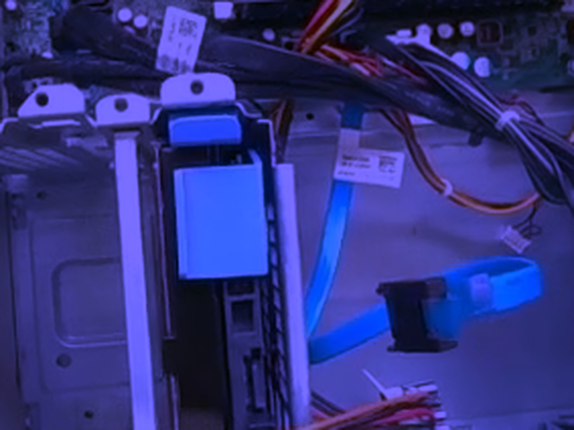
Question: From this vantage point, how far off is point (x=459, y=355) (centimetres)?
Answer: 35.8

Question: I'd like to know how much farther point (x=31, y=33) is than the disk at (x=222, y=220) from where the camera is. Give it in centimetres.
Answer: 13.0

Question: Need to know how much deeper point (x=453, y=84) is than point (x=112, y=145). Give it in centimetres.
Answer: 8.5

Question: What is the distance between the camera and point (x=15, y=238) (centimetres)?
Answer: 33.3

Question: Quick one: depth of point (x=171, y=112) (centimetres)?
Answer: 19.0

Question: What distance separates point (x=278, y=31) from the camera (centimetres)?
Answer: 32.7

